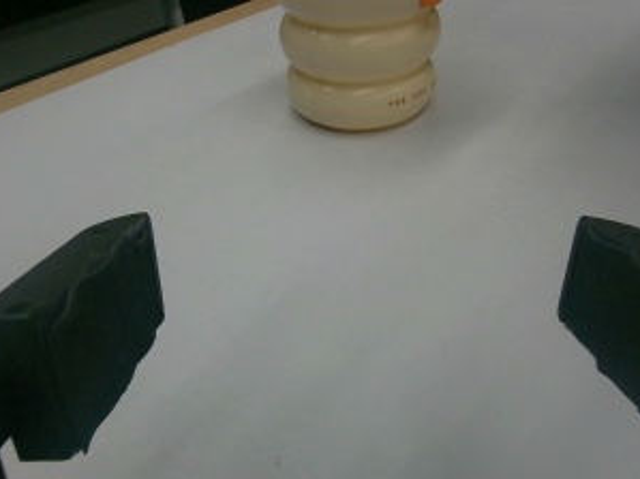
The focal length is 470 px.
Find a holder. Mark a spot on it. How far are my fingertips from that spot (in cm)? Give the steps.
Where the fingertips would meet: pixel (369, 265), depth ≈ 11.2 cm
Holder: pixel (360, 65), depth ≈ 27.3 cm
Ahead = object depth - fingertip depth = 27.3 - 11.2 = 16.1 cm
Right of the fingertips ≈ 0.9 cm
Down from the fingertips ≈ -11.5 cm
Distance = √(ahead² + right² + down²) = √(16.1² + 0.9² + (-11.5)²) = 19.8 cm
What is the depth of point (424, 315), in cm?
19.9
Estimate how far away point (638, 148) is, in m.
0.280
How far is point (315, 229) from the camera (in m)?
0.243
